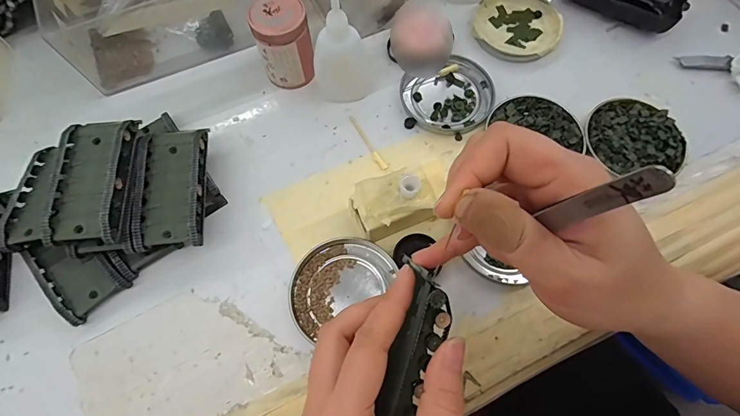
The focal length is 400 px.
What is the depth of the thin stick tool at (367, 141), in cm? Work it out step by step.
Edge pixels: (349, 117), (386, 169)
Real size parallel to the image plane ≈ 5.4 cm
Apparent size = sqrt((386 - 349)^2 + (169 - 117)^2) = 64 px
Depth = focal length * real size / apparent size = 400 * 5.4 / 64 = 33.8 cm
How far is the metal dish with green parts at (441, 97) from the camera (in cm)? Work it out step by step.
Edge pixels: (399, 97), (495, 97)
Real size parallel to the image plane ≈ 8.4 cm
Apparent size = 495 - 399 = 96 px
Depth = focal length * real size / apparent size = 400 * 8.4 / 96 = 35.0 cm
